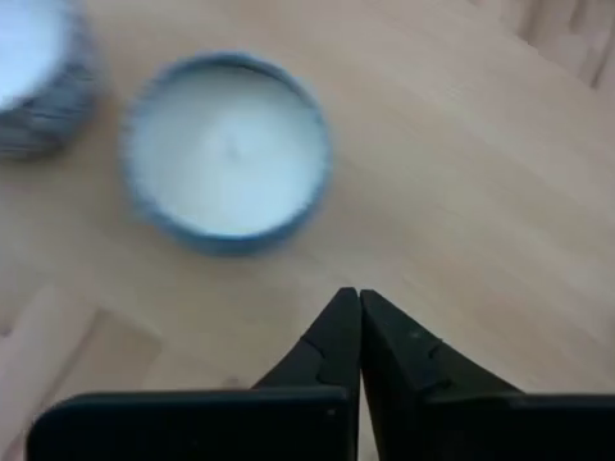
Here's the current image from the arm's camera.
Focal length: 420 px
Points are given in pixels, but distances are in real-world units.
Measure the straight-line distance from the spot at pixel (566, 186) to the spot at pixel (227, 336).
15.3 cm.

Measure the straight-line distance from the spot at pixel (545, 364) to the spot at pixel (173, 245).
14.8 cm.

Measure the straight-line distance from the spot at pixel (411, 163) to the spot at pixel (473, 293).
5.6 cm.

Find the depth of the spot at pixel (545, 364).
15.8 cm.

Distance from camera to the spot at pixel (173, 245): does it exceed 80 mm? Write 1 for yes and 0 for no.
1

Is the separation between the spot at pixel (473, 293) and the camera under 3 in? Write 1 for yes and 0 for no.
0

